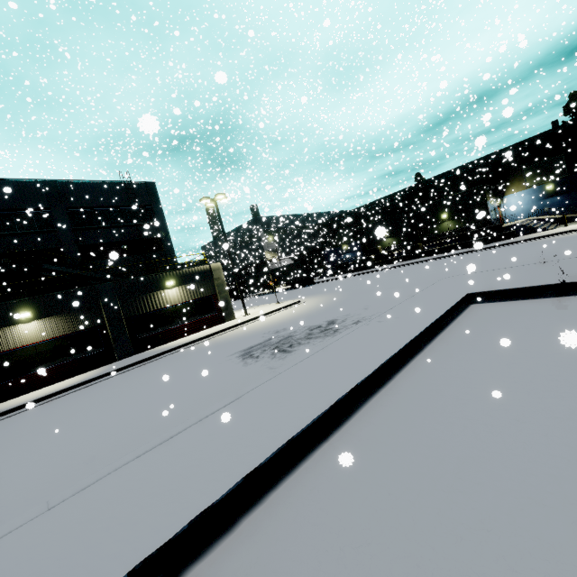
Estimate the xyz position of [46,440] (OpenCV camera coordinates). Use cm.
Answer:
(-698, 438, 832)

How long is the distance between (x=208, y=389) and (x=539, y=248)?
23.4 meters

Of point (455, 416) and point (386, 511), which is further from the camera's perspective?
point (455, 416)

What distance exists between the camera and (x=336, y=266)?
4594 cm

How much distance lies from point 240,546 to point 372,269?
127 ft

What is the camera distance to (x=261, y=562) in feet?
10.7

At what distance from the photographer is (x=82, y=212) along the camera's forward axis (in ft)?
82.3

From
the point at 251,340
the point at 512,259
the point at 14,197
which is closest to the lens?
the point at 512,259

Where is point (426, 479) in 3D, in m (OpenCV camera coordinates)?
(1.81, 2.49, 3.77)

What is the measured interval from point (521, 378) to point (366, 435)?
10.6 feet

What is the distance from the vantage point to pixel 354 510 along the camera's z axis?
359cm

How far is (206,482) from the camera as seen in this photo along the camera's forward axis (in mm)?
4133

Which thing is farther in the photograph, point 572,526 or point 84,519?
point 84,519

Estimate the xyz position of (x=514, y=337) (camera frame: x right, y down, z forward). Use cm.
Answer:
(575, 125, 734)

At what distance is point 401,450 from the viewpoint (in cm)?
441

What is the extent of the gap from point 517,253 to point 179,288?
24295 mm

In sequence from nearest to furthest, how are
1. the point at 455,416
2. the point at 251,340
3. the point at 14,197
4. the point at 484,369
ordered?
the point at 455,416, the point at 484,369, the point at 251,340, the point at 14,197

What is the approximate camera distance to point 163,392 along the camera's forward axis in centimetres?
988

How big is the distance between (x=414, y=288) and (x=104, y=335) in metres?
19.4

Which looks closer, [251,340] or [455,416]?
[455,416]

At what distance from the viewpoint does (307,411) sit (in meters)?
5.39

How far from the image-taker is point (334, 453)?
4734 millimetres

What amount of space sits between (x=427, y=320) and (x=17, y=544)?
9.92m
